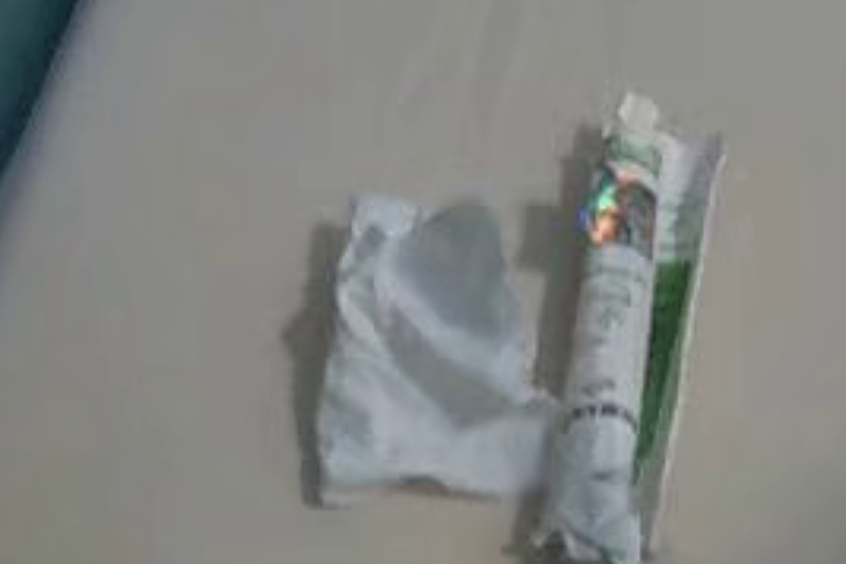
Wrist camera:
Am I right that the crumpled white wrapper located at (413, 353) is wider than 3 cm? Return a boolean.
True

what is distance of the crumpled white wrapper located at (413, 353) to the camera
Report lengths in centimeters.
32.7 cm.

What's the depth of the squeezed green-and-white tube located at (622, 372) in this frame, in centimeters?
32.8 cm.

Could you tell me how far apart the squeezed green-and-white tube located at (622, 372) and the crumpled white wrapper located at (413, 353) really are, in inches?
2.1 in.

